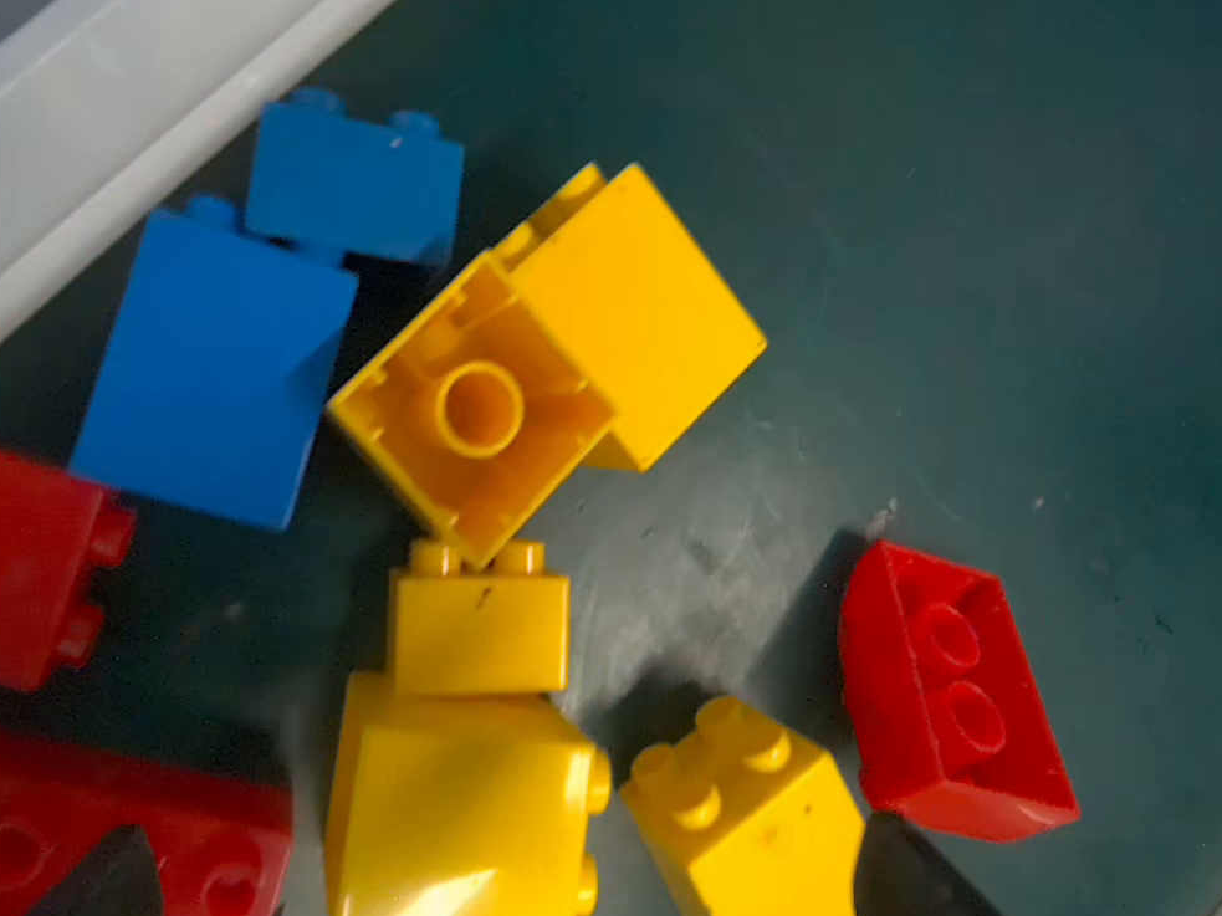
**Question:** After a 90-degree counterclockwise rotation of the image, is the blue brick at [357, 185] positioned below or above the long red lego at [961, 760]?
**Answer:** below

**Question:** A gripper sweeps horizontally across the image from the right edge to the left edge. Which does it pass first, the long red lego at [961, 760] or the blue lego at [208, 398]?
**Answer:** the long red lego

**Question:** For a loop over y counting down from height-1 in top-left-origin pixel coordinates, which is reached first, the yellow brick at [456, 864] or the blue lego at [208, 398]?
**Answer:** the yellow brick

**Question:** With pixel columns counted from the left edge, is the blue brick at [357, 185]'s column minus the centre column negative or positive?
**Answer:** negative

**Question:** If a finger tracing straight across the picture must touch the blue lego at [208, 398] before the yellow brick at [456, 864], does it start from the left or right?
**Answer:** left

